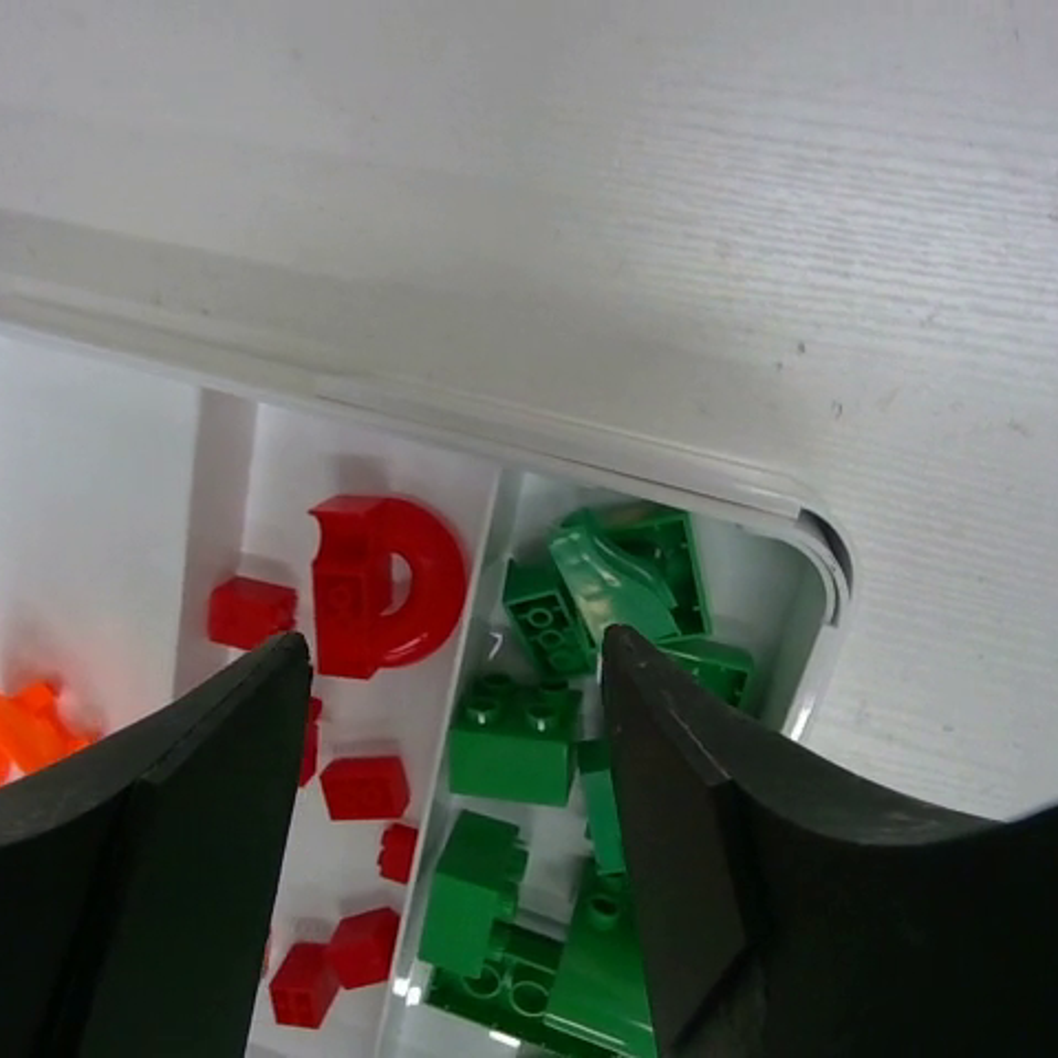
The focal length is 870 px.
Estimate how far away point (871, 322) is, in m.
0.22
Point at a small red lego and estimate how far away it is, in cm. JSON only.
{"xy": [364, 937], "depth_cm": 27.8}
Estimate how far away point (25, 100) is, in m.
0.25
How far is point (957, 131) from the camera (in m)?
0.20
